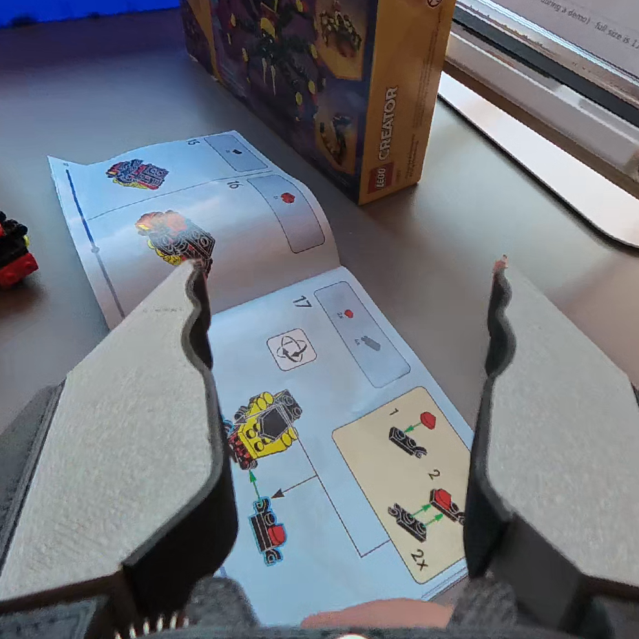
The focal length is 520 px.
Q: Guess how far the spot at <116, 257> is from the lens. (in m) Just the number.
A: 0.216
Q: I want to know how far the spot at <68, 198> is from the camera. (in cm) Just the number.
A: 25.1
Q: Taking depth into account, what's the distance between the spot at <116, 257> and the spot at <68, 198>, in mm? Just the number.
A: 59
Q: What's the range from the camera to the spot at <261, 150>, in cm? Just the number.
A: 30.2
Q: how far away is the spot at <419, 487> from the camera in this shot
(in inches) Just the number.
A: 7.1
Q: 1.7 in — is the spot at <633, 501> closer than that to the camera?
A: no
